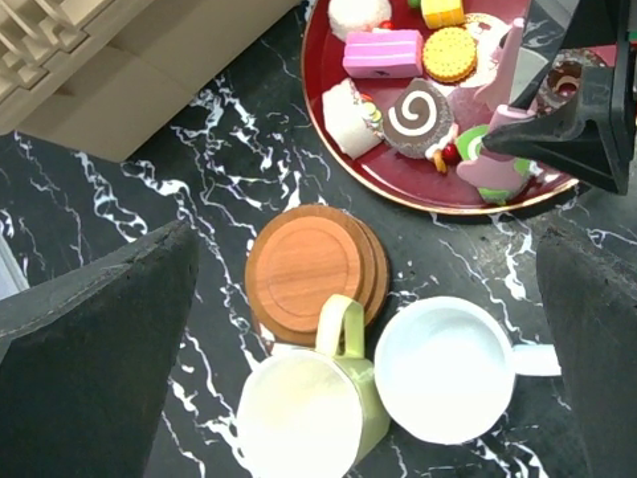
**Question:** Which horizontal direction in the camera image points from the cookie seen at (452, 47) toward the pale yellow mug seen at (311, 417): left or right?
**Answer:** Left.

**Question:** Which direction, right or left from the camera's perspective, does the cookie seen at (452, 47) travel if someone pushes it directly toward the pale yellow mug seen at (311, 417)?
**Answer:** Left.

**Question:** If a scanner read this picture from top to bottom, which of the pale yellow mug seen at (311, 417) or the pink cake slice seen at (382, 53) would get scanned first?
**Answer:** The pink cake slice.

